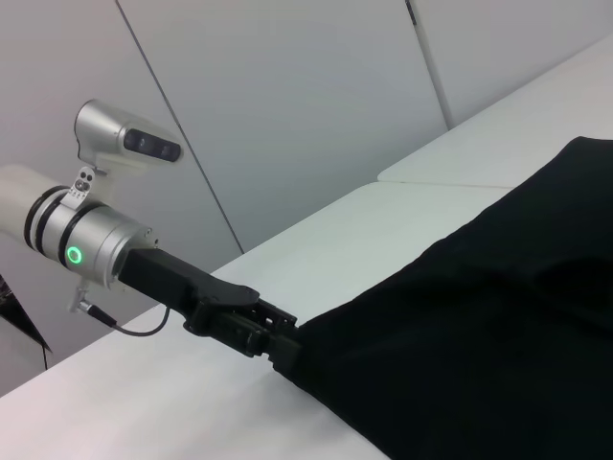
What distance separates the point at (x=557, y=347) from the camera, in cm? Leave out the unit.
35.8
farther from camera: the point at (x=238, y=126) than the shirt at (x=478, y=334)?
Yep.
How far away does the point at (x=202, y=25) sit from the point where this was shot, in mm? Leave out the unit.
789
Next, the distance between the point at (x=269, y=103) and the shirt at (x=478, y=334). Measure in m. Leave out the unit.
0.548
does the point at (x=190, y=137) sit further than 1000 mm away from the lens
Nope.
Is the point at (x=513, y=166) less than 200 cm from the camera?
Yep.
